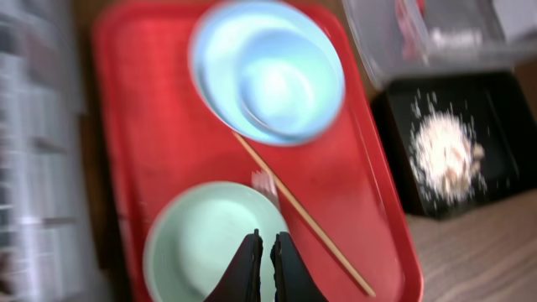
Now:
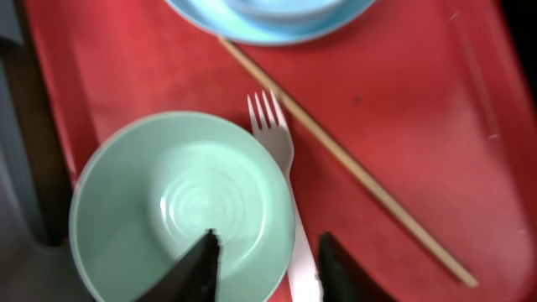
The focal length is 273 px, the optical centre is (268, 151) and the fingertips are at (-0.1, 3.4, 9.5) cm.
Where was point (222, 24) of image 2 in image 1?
[238, 126]
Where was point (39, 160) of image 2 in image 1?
[94, 204]
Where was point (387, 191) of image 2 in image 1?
[328, 238]
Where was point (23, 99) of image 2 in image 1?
[86, 157]
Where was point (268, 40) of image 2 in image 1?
[269, 141]
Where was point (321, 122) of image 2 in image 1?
[295, 193]
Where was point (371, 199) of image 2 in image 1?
[320, 242]
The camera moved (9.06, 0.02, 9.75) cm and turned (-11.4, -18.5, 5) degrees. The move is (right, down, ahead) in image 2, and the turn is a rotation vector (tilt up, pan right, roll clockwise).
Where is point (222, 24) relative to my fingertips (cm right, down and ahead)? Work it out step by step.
Same point in image 1: (238, 126)
Lens distortion: small
With the camera's turn undone = (238, 126) rotated by (11.4, 18.5, -5) degrees = (323, 67)
Shift in x = 323 - 222 = 101 px
Pixels from centre = 323 - 268 = 55 px
Depth = (focal length × move right - pixels from centre × move ahead) / shift = (273 × 9.06 - 55 × 9.75) / 101 = (2473.38 - 536.25) / 101 = 1937.13 / 101 = 19.2 cm
Right of the camera = (x - centre x) × depth / focal length = (222 - 268) × 19.2 / 273 = -3.2 cm
Down from the camera = (y - centre y) × depth / focal length = (24 - 151) × 19.2 / 273 = -8.9 cm
From the fingertips = (right, down, depth) - fingertips = (-3.2, -8.9, 19.2) - (-0.1, 3.4, 9.5) = (-3.1, -12.3, 9.7) cm
If I closed now, would that point be between the fingertips? no
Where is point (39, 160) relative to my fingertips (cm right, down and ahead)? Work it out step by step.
Same point in image 1: (94, 204)
Lens distortion: small
With the camera's turn undone = (94, 204) rotated by (11.4, 18.5, -5) degrees = (204, 155)
Shift in x = 204 - 39 = 165 px
Pixels from centre = 204 - 268 = -64 px
Depth = (focal length × move right - pixels from centre × move ahead) / shift = (273 × 9.06 - (-64) × 9.75) / 165 = (2473.38 - (-624)) / 165 = 3097.38 / 165 = 18.8 cm
Right of the camera ≈ -16.0 cm
Down from the camera ≈ 0.6 cm
From the fingertips = (right, down, depth) - fingertips = (-16.0, 0.6, 18.8) - (-0.1, 3.4, 9.5) = (-15.9, -2.8, 9.3) cm
If I closed now, would that point be between the fingertips? no
